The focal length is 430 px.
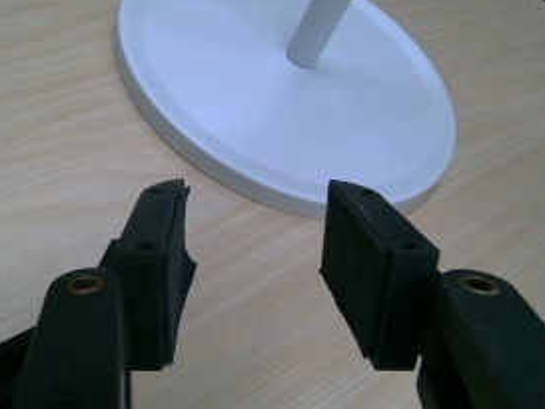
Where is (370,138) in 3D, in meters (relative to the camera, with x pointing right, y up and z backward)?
(0.053, 0.036, -0.245)

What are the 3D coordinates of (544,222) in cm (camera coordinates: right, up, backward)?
(16.5, -1.1, -28.1)

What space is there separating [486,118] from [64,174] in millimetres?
284

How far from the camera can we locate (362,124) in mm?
248

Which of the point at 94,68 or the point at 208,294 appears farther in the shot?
the point at 94,68

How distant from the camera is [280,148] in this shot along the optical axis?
0.214 m

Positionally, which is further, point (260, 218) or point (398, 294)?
point (260, 218)

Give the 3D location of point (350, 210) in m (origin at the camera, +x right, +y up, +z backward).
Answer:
(0.017, -0.001, -0.097)

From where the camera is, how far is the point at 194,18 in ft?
0.795

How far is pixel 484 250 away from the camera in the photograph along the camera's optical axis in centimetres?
24.6

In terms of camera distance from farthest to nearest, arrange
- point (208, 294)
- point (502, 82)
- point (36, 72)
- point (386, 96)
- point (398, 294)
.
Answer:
1. point (502, 82)
2. point (386, 96)
3. point (36, 72)
4. point (208, 294)
5. point (398, 294)

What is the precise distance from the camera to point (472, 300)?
7.2 cm

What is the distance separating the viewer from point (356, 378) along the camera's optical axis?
17.5 cm

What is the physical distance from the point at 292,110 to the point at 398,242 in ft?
0.525

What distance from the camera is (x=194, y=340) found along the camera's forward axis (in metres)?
0.157

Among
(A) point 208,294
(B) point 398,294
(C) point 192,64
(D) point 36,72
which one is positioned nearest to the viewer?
(B) point 398,294

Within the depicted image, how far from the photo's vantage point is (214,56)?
0.761 feet

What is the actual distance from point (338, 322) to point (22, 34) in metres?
0.202

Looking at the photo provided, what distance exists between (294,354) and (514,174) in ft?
0.687

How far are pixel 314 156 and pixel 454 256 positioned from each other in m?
0.090

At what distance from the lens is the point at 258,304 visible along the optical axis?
175mm

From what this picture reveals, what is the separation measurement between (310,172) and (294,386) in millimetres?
98

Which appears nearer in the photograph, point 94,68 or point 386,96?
point 94,68
